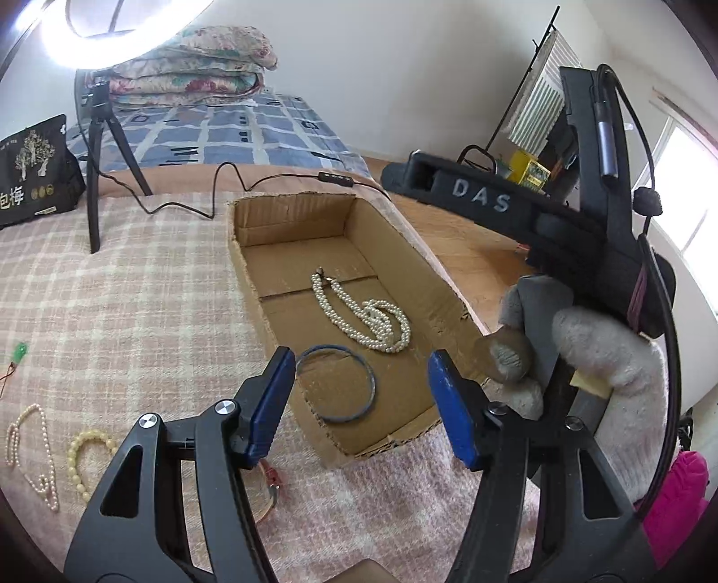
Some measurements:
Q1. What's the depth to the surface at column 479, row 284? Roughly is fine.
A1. Looks like 1.05 meters.

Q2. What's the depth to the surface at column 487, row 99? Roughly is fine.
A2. Looks like 1.54 meters.

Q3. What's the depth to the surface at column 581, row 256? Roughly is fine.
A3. Looks like 0.07 meters.

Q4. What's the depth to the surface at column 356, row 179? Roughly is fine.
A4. Looks like 0.54 meters.

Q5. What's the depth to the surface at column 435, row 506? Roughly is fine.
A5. Looks like 0.16 meters.

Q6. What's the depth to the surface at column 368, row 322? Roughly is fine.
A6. Looks like 0.27 meters.

